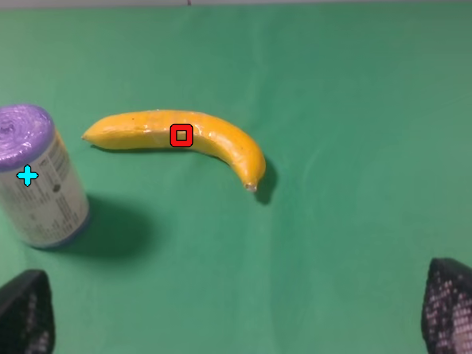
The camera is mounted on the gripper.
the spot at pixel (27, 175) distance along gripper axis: 8 inches
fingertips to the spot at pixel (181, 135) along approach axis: 13 inches
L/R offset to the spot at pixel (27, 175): 5 inches left
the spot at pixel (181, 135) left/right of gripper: left
